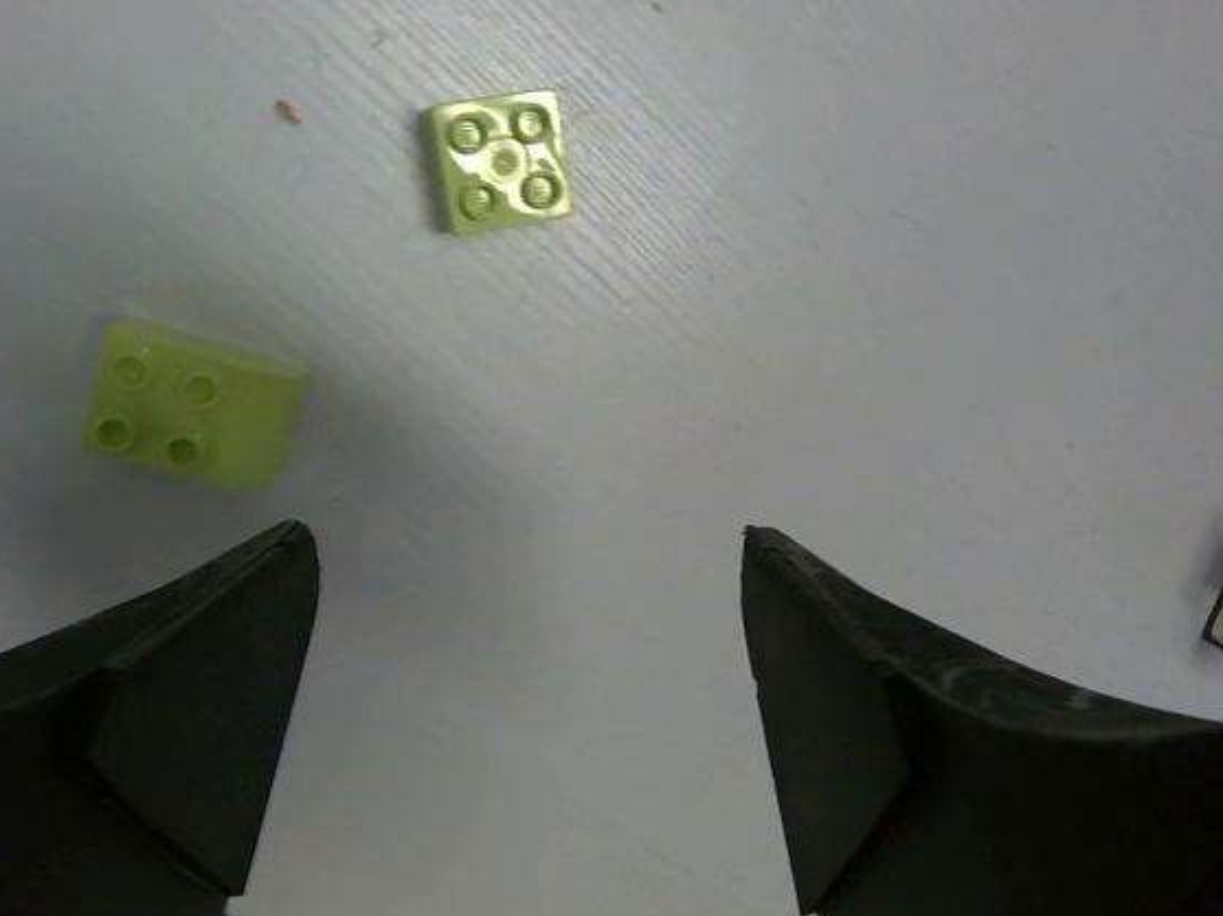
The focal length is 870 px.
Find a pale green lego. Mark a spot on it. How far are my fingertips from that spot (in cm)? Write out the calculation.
Where the fingertips would meet: pixel (525, 544), depth ≈ 14.9 cm
Pale green lego: pixel (185, 405), depth ≈ 20.8 cm
Forward = object depth − fingertip depth = 20.8 − 14.9 = 5.9 cm
Right of the fingertips ≈ -8.4 cm
Down from the fingertips ≈ -2.7 cm
Straight-line distance = √(forward² + right² + down²) = √(5.9² + (-8.4)² + (-2.7)²) = 10.6 cm
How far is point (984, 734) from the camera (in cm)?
6.3
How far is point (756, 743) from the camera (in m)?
0.314
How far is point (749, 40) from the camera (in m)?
0.239
